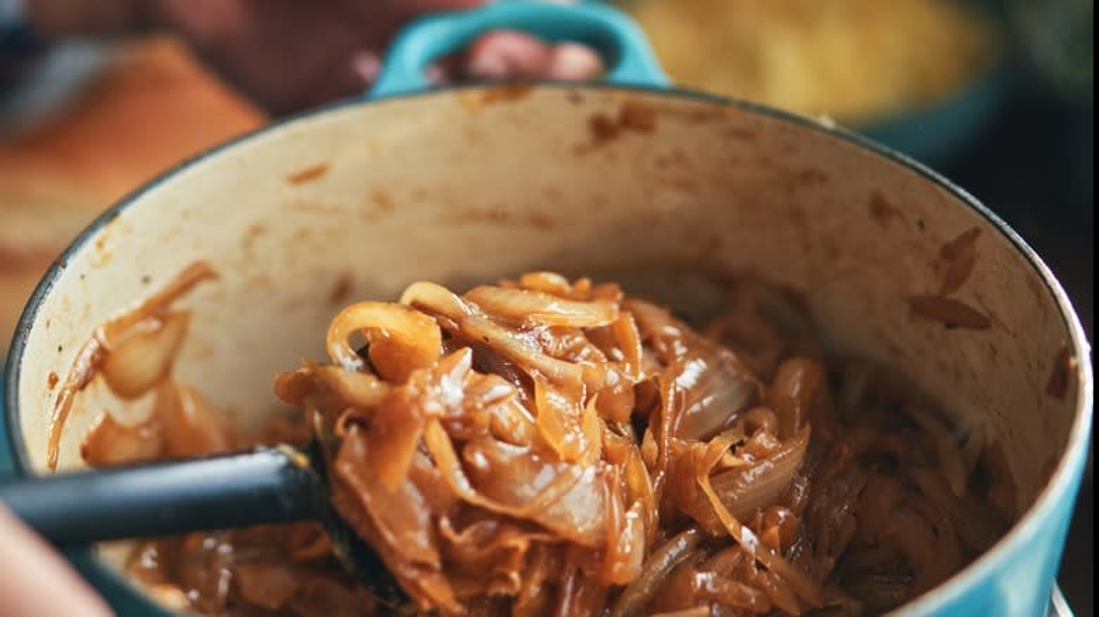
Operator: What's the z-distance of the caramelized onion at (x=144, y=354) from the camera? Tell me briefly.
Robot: Estimated at 40.6 cm.
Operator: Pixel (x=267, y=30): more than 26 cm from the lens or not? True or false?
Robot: True
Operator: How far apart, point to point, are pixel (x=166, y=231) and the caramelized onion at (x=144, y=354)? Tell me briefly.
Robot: They're about 3.1 cm apart.
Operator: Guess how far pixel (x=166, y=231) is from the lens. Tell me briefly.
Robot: 39.7 cm.
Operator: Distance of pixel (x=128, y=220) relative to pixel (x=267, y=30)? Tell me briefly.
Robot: That's roughly 17.2 cm.
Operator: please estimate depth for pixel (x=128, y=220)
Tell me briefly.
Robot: The camera is 38.4 cm from pixel (x=128, y=220).
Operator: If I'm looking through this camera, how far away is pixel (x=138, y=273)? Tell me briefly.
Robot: Depth: 39.4 cm.
